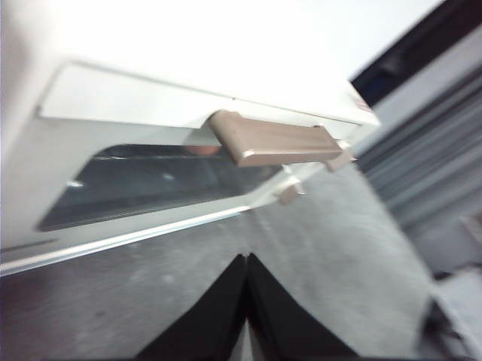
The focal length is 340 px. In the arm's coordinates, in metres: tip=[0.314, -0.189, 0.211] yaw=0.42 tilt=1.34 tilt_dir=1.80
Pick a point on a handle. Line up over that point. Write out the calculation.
Handle: pixel (275, 144)
Spot straight below the gripper: below the picture
Gap right in the picture ~ 0.008 m
Gap up in the picture ~ 0.075 m
Picture right, in the arm's axes = (cos(yaw), sin(yaw)) = (cos(0.42), sin(0.42)) = (0.913, 0.408)
Picture up, in the arm's axes = (-sin(yaw), cos(yaw)) = (-0.408, 0.913)
Move = gap right * picture right + gap up * picture up = 0.008 * (0.913, 0.408) + 0.075 * (-0.408, 0.913) = (-0.023, 0.072) m
Goal = tip + move = (0.314, -0.189) + (-0.023, 0.072) = (0.291, -0.117) m
Distance to move = sqrt((-0.023)**2 + 0.072**2) = 0.076 m
Lined up to begin with (within 0.02 m)? 0.076 >= 0.02, so no
